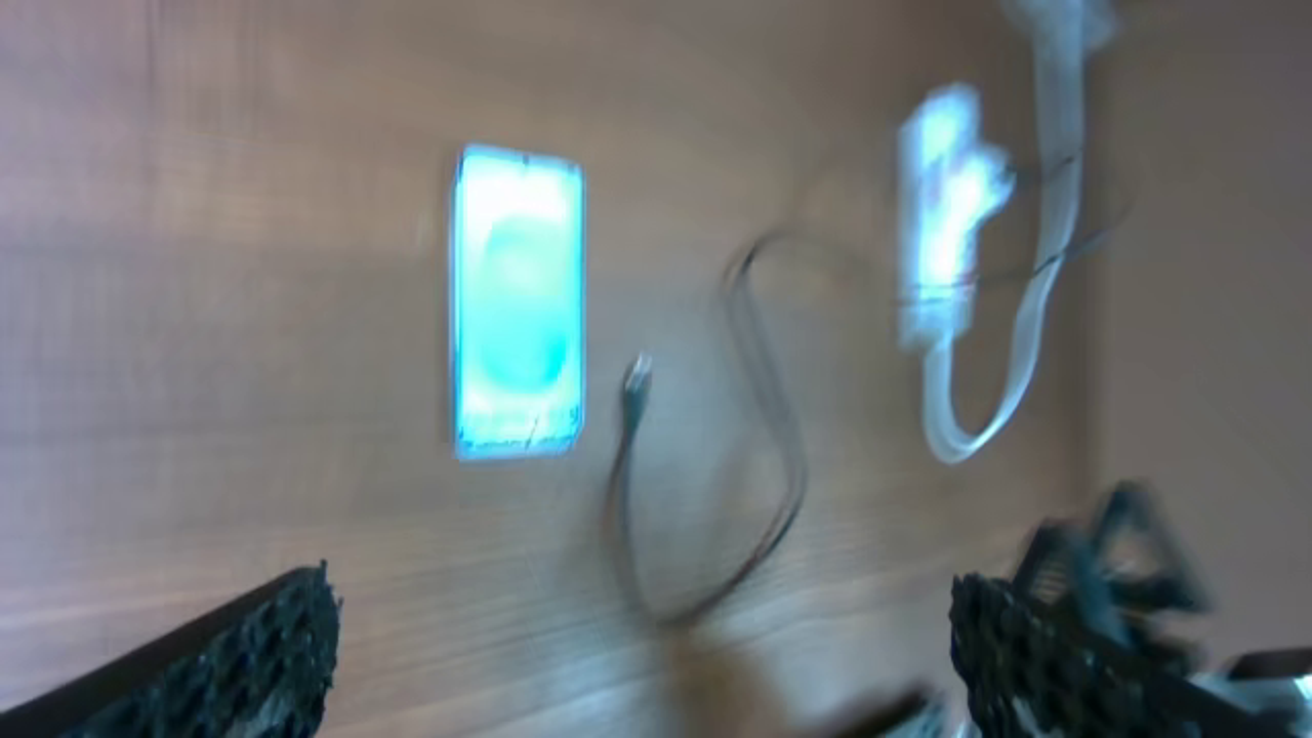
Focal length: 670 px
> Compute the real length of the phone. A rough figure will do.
16 cm
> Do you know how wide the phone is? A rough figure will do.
7 cm
